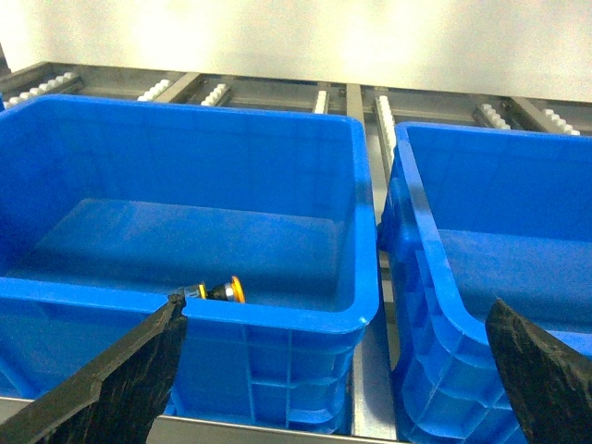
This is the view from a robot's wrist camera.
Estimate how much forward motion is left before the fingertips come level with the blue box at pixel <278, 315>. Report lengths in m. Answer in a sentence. The fingertips would draw even with the blue box at pixel <278, 315> after a forward move of 0.09 meters.
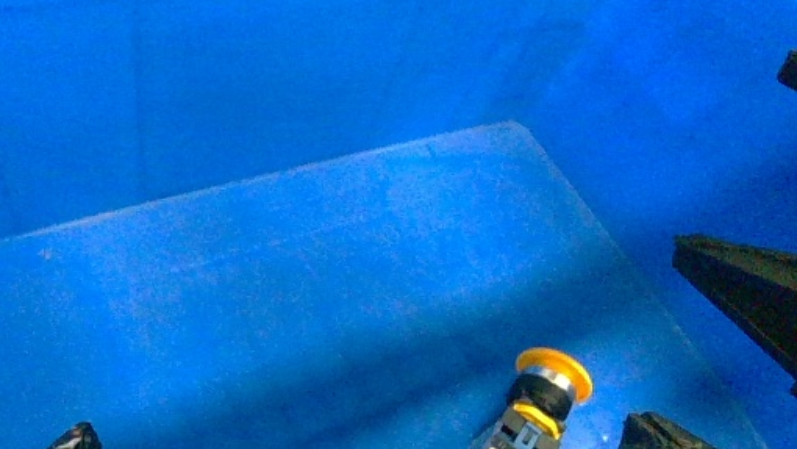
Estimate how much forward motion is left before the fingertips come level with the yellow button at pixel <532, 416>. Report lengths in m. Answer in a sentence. The fingertips would draw even with the yellow button at pixel <532, 416> after a forward move of 0.15 meters.
